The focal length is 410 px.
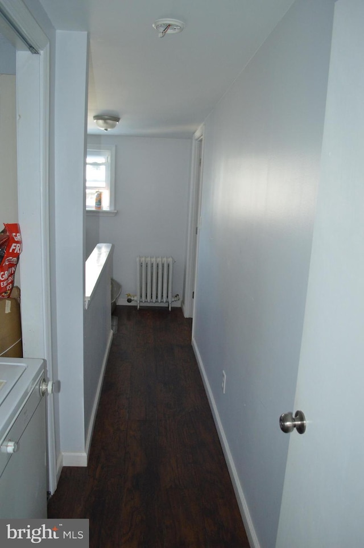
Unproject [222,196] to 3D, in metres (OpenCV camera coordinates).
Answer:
(0.27, -0.52, 2.70)

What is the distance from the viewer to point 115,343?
159 inches

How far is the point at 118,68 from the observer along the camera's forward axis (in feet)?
7.57

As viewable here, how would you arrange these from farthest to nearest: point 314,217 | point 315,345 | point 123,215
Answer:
point 123,215 > point 314,217 > point 315,345

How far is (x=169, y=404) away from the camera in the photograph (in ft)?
9.75

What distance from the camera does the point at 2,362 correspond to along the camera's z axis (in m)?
1.48

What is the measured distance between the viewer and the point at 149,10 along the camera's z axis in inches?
60.7

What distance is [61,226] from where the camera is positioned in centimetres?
195

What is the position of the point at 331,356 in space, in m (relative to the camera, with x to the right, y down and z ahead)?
(0.32, 0.18, 0.88)

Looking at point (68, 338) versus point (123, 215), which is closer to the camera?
point (68, 338)

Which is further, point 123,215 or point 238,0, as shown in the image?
point 123,215

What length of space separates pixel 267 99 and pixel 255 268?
2.43ft

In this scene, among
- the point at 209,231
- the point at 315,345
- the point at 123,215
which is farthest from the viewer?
the point at 123,215

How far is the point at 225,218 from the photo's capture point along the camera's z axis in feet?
8.47

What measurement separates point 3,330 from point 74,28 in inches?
53.1

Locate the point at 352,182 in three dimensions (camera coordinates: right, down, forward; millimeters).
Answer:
(336, -179, 798)

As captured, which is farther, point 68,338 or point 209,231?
point 209,231

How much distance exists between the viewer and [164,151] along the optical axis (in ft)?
16.6

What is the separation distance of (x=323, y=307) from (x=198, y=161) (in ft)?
12.8

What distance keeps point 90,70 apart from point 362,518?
2.45 m

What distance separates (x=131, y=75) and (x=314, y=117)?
1.57 meters

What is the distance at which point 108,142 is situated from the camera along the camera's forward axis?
502 centimetres

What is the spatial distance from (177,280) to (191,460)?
3.19 meters
